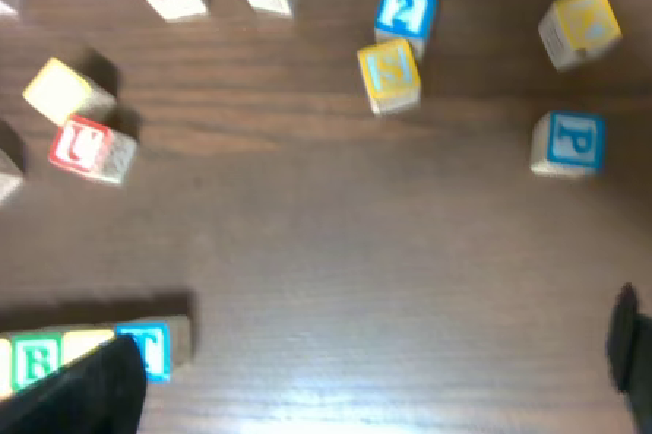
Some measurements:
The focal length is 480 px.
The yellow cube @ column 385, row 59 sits 27 cm from the camera.
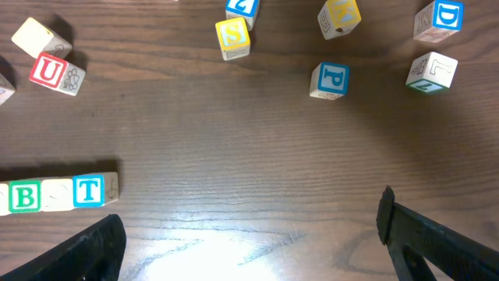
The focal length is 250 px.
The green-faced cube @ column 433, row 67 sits 26 cm from the camera.
